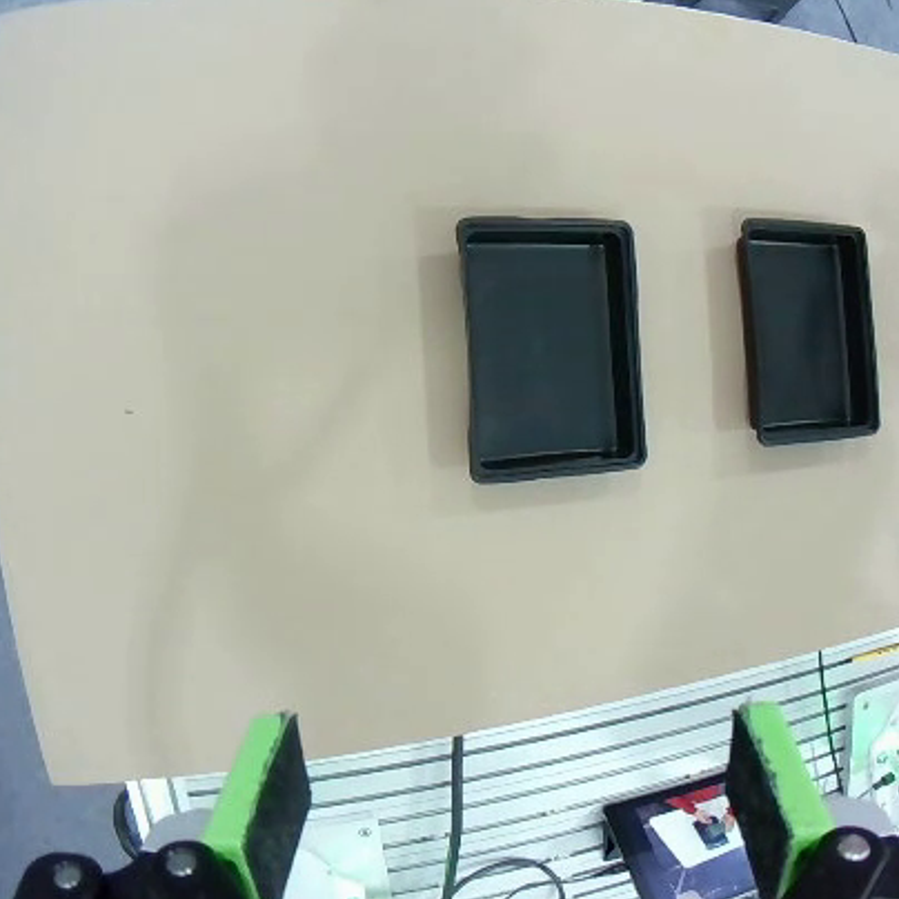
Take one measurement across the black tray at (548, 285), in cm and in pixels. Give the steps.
True size ~ 18.9 cm
Opposite edges: (544, 221), (558, 474)
Apparent size = sqrt((558 - 544)**2 + (474 - 221)**2) = 253 px
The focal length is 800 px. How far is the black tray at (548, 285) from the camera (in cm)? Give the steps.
Depth = focal length * true size / apparent size = 800 * 18.9 / 253 = 59.8 cm
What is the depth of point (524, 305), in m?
0.596
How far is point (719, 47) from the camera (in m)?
0.628
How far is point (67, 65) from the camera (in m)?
0.469
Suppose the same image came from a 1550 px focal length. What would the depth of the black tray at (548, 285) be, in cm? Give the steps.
Depth = focal length * true size / apparent size = 1550 * 18.9 / 253 = 115.8 cm
